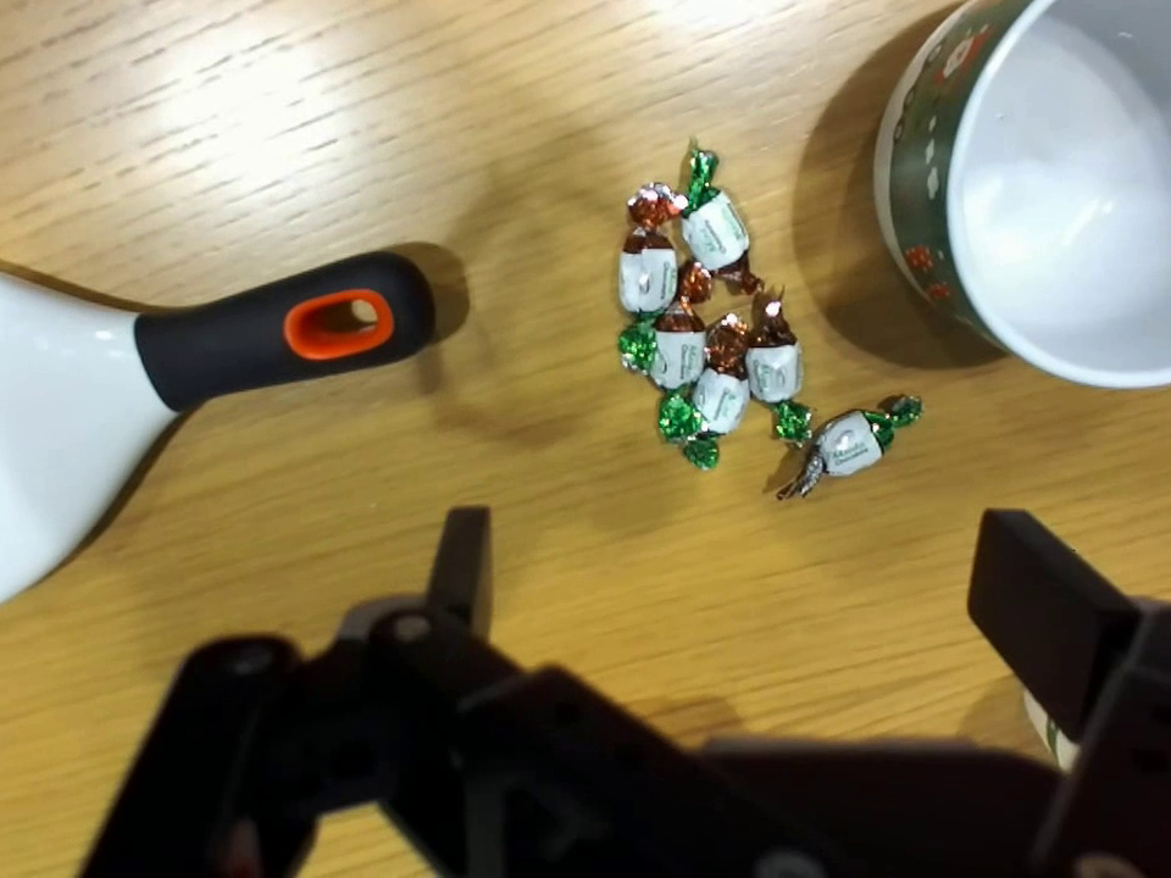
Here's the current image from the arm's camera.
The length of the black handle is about 0.101 m.
